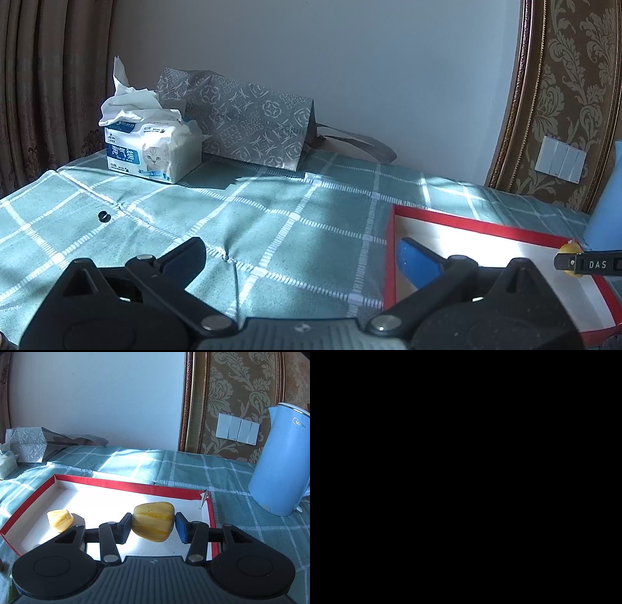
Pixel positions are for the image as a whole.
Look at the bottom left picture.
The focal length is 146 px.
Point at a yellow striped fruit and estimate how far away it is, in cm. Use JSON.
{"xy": [153, 521], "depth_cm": 12.3}
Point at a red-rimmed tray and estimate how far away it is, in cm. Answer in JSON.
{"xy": [124, 485], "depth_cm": 25.4}
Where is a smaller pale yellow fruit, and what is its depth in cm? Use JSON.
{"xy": [59, 520], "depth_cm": 17.4}
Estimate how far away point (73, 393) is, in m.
0.524
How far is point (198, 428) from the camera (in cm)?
46.2
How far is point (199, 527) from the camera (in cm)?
8.6
